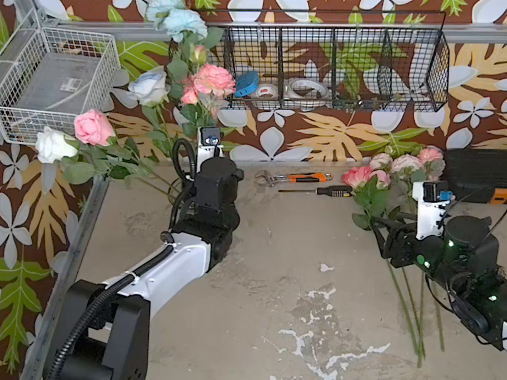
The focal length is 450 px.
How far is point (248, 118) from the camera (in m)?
1.161
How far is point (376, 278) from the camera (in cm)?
101.4
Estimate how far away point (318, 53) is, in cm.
98.1
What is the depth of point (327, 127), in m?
1.178
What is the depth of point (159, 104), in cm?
83.8
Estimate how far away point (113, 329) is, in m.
0.476
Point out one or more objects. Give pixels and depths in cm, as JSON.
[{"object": "single pink rose stem", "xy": [381, 163], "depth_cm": 118.0}, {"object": "black yellow screwdriver", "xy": [345, 191], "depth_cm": 114.2}, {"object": "orange black adjustable wrench", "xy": [262, 176], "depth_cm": 119.7}, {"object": "black zip case", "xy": [502, 175], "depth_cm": 120.3}]
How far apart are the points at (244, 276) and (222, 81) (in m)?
0.447
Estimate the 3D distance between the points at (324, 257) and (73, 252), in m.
0.622
